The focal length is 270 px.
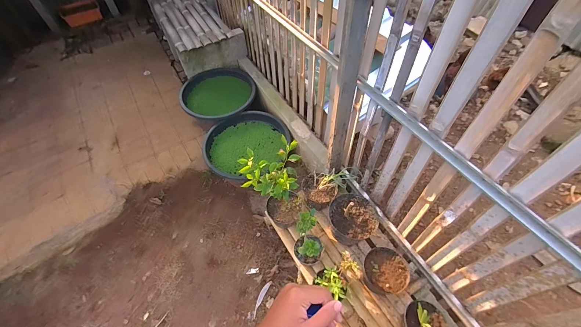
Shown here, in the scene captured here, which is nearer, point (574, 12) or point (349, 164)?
point (574, 12)

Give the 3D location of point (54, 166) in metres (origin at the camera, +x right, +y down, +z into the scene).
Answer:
(-1.680, 0.022, 1.930)

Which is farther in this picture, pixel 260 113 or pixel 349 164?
pixel 260 113

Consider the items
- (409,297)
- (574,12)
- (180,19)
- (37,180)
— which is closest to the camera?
(574,12)

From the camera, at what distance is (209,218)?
66.61 inches

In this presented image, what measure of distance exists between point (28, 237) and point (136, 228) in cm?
68.7

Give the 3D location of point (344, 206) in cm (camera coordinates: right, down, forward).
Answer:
(25.2, 20.2, 126.7)

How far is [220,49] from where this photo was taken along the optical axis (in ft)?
6.908

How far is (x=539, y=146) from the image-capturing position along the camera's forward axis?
61.7 centimetres

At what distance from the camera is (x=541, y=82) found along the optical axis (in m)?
0.564

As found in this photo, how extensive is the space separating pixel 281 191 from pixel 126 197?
3.998 ft

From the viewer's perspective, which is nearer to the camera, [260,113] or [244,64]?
[260,113]

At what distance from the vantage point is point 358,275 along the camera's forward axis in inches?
47.22

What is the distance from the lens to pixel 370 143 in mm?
1210

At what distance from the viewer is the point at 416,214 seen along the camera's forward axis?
111.8 centimetres

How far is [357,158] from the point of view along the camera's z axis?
4.535 ft

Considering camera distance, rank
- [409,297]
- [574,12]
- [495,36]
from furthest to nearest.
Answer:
[409,297]
[495,36]
[574,12]

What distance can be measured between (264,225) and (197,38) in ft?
4.747

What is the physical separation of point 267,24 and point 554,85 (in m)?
1.551

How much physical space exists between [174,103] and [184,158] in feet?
1.939

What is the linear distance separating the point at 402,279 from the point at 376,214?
0.288 metres

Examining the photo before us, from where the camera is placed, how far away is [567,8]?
487mm

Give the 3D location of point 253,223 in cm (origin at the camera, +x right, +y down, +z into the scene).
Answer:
(-22.3, 36.4, 165.2)
